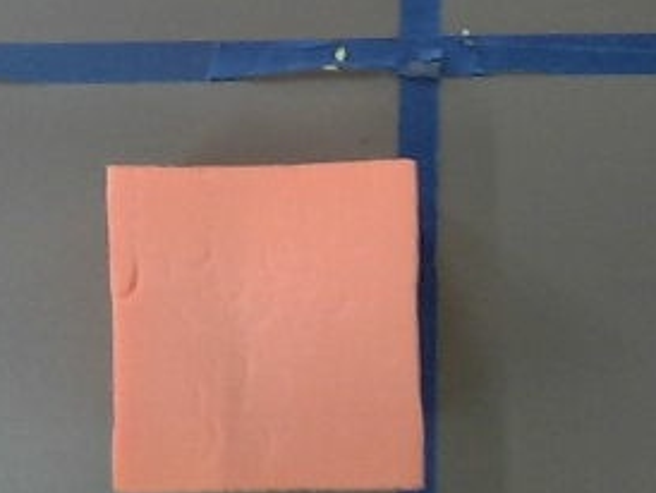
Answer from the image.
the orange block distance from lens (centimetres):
22
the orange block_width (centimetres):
6
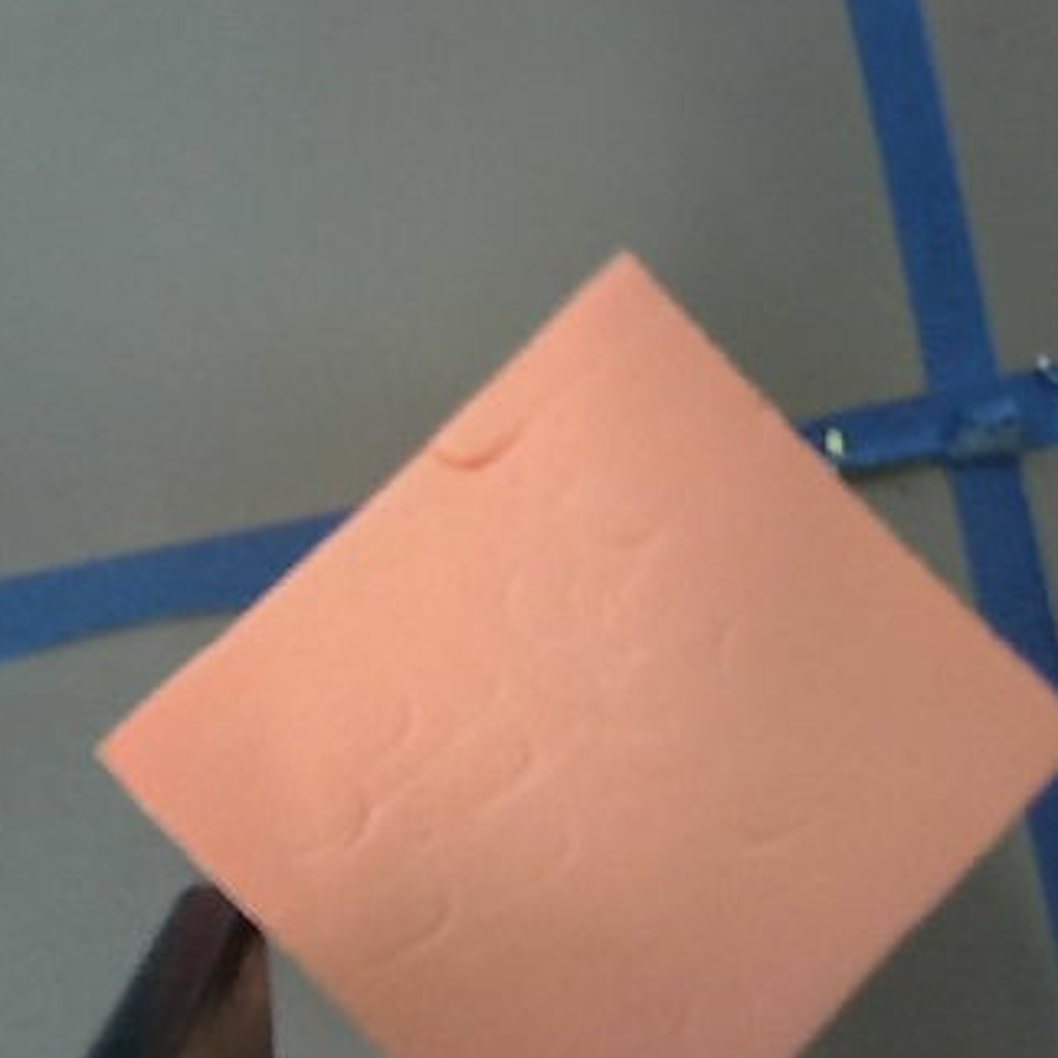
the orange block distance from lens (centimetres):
13
